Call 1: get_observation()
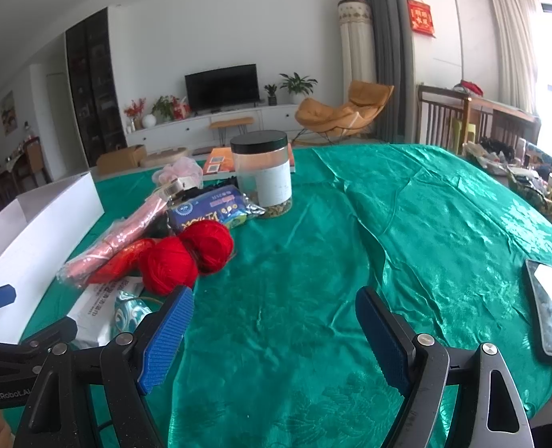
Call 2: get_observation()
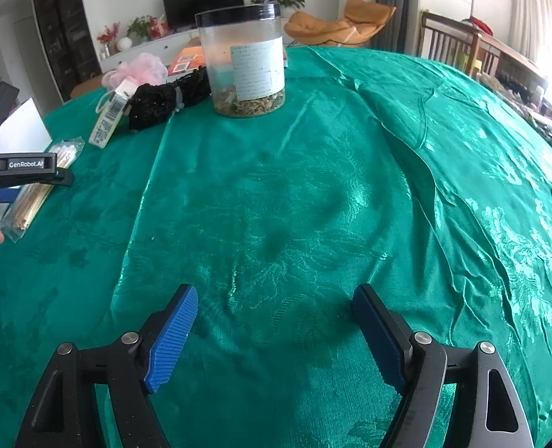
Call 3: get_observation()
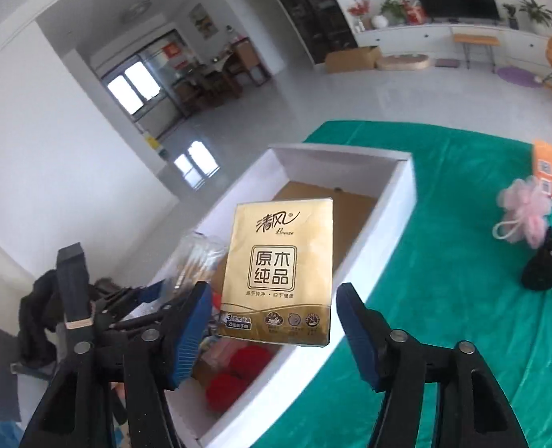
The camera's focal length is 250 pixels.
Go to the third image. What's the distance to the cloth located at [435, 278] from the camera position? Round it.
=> 1ft
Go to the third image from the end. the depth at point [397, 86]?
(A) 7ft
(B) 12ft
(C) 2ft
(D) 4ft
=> A
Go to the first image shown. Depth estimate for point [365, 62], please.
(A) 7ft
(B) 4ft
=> A
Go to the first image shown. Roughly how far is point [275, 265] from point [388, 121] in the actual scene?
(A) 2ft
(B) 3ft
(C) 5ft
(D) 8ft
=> D
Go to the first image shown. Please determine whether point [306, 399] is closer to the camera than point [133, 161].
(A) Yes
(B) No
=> A
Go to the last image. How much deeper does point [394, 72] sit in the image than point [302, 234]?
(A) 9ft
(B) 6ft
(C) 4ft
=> B
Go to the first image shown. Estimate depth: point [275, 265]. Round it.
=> 1ft
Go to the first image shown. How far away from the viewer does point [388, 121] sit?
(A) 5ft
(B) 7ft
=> B
